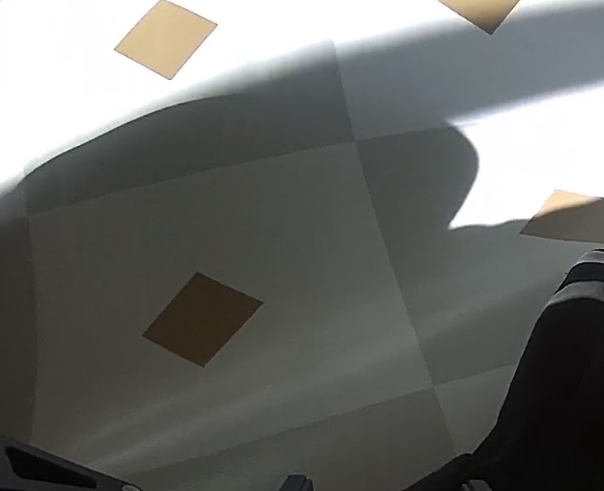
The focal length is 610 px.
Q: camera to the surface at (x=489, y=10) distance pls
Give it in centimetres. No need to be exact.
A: About 36 cm.
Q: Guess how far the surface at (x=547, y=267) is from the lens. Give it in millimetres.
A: About 256 mm.
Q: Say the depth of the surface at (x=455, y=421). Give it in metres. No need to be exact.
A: About 0.20 m.
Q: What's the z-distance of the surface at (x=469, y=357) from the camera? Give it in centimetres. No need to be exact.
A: About 22 cm.
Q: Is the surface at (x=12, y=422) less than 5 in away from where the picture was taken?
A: No.
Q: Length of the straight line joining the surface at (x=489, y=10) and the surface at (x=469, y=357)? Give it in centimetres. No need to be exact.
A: About 24 cm.
